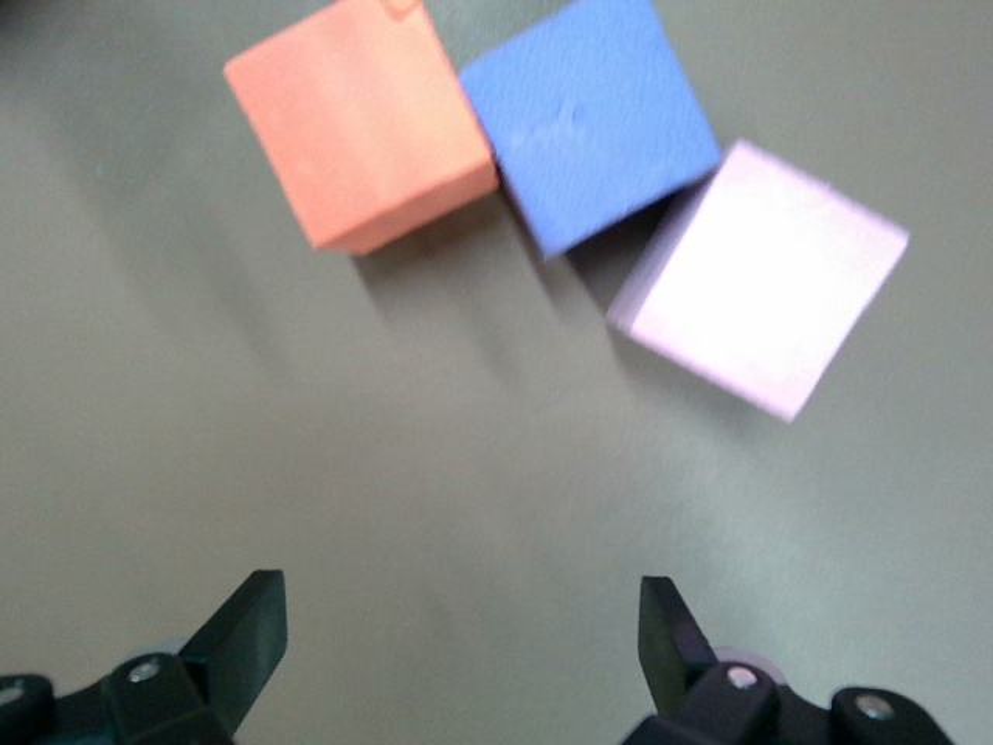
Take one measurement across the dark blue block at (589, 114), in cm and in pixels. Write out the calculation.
True size: about 5.8 cm
Opposite edges: (499, 164), (679, 66)
Size in the image = sqrt((679 - 499)^2 + (164 - 66)^2) = 205 px
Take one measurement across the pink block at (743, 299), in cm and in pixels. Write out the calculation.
True size: about 6.6 cm
Opposite edges: (699, 373), (817, 180)
Size in the image = sqrt((817 - 699)^2 + (373 - 180)^2) = 226 px
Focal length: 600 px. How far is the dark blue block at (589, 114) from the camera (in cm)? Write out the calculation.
Depth = focal length * true size / size in the image = 600 * 5.8 / 205 = 17.0 cm
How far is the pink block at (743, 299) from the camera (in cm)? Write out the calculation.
Depth = focal length * true size / size in the image = 600 * 6.6 / 226 = 17.5 cm
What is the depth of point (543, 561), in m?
0.26
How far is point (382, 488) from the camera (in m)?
0.26
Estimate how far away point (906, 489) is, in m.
0.25
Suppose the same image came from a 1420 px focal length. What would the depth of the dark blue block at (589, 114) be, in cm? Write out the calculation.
Depth = focal length * true size / size in the image = 1420 * 5.8 / 205 = 40.2 cm
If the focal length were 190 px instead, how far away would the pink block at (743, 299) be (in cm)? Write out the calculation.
Depth = focal length * true size / size in the image = 190 * 6.6 / 226 = 5.5 cm
